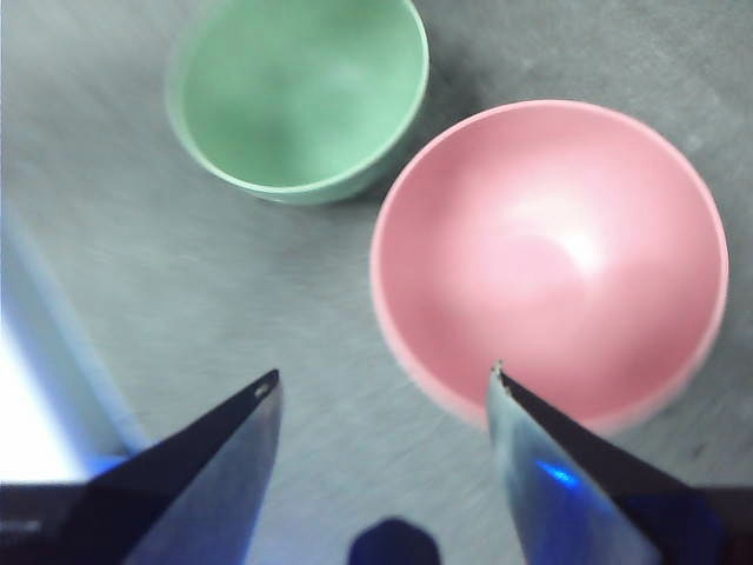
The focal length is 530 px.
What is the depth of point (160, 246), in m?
0.359
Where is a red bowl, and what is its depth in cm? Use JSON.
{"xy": [553, 259], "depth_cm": 31.0}
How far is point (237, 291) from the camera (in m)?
0.343
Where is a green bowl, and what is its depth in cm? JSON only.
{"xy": [300, 100], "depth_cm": 36.2}
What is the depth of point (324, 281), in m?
0.336
